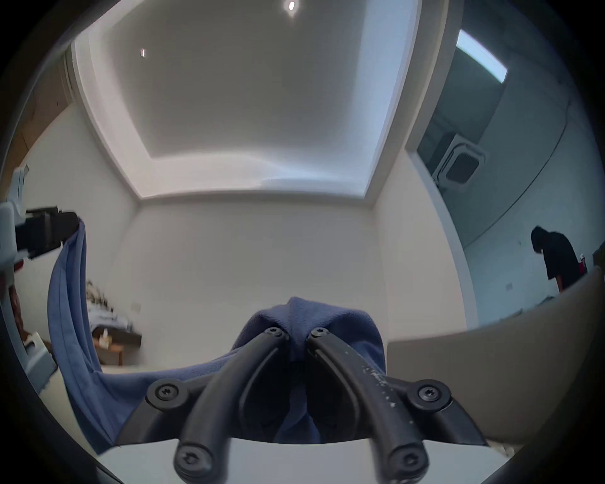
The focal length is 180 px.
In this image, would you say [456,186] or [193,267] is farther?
[456,186]

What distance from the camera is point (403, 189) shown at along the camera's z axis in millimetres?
1243

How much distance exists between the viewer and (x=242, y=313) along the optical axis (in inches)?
53.55

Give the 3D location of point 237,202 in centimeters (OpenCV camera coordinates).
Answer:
(-74.4, -45.6, 193.1)

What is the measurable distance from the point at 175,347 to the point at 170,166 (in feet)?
6.799

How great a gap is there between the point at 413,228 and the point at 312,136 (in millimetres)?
1225

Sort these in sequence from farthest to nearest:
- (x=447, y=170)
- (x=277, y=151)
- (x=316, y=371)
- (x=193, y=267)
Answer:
(x=447, y=170)
(x=277, y=151)
(x=193, y=267)
(x=316, y=371)

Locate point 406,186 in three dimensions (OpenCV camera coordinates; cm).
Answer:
(81.0, -44.2, 120.6)

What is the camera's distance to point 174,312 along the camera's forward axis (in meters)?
1.305

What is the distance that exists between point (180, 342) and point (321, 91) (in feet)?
8.089

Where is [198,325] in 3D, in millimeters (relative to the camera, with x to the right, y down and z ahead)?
(-899, 715, 1278)

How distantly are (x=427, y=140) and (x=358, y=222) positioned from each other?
248.6 centimetres

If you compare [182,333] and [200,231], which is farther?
[200,231]

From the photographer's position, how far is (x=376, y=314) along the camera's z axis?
53.62 inches

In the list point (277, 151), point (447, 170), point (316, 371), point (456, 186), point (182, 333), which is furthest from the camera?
point (456, 186)

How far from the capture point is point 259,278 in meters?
1.516

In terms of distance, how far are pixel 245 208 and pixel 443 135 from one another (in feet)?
10.938

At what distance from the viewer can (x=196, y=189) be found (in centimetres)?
186.1

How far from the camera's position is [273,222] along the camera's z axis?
1804 mm

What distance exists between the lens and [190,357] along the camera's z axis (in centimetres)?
112.5

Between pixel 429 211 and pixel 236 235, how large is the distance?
1667mm

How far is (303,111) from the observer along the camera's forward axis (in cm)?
129.9

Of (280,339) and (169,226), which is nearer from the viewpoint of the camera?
(280,339)
